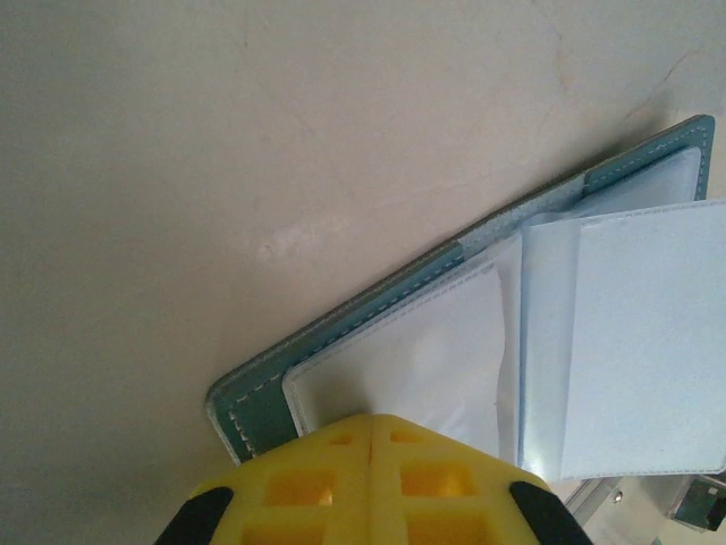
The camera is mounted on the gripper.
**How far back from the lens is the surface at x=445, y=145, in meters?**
0.082 meters.

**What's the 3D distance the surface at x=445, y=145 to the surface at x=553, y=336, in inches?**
2.4 inches.

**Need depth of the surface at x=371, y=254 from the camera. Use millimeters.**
81 millimeters.

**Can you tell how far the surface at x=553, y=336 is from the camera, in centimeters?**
11.5 centimeters.

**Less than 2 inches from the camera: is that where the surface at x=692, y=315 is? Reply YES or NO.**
NO.

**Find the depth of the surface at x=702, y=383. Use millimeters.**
121 millimeters.

